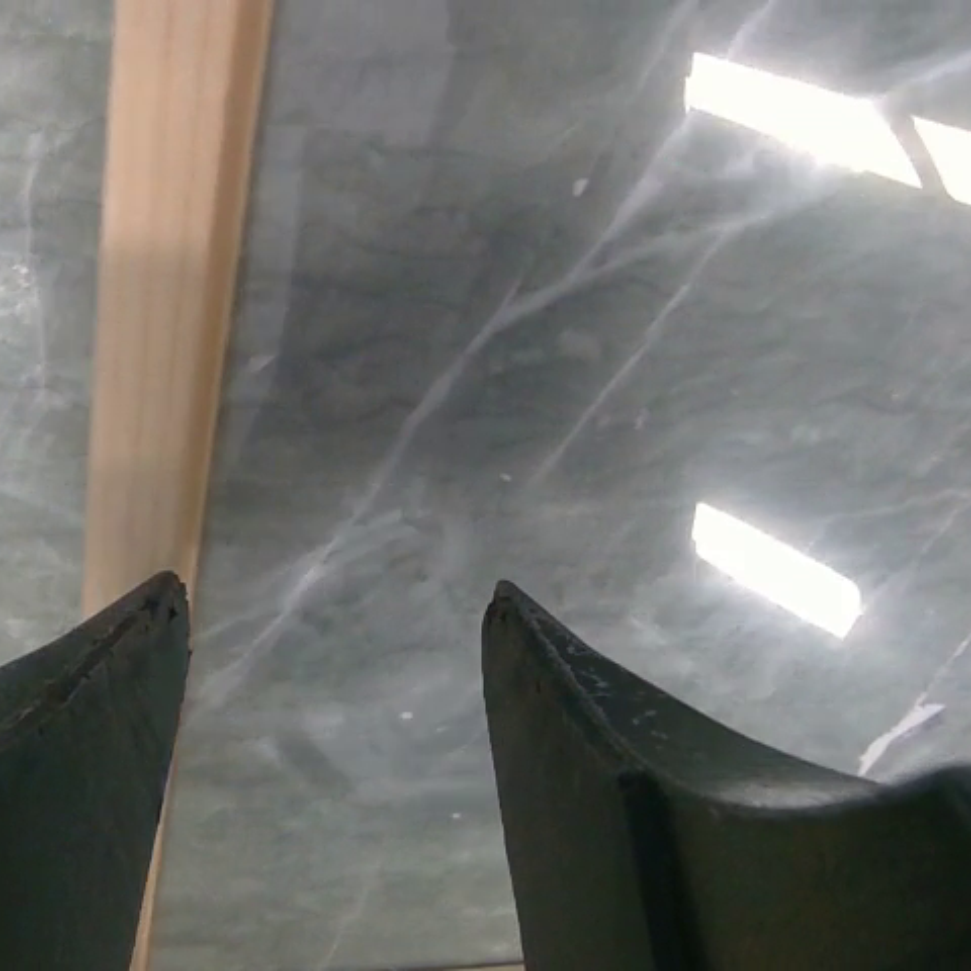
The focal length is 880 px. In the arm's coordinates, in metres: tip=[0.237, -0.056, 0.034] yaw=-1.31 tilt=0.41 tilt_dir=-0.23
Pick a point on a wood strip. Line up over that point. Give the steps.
Wood strip: pixel (191, 41)
Going straight down, the gripper lands at: (311, 508)
Gap right in the image ≈ -0.016 m
Gap up in the image ≈ 0.084 m
Image right, in the arm's axes = (cos(yaw), sin(yaw)) = (cos(-1.31), sin(-1.31)) = (0.258, -0.966)
Image up, in the arm's axes = (-sin(yaw), cos(yaw)) = (0.966, 0.258)
Move = gap right * image right + gap up * image up = -0.016 * (0.258, -0.966) + 0.084 * (0.966, 0.258) = (0.077, 0.037) m
Target = tip + move = (0.237, -0.056) + (0.077, 0.037) = (0.314, -0.019) m
Length of the move = sqrt(0.077^2 + 0.037^2) = 0.085 m
Lined up already (within 0.02 m)? 0.085 >= 0.02, so no
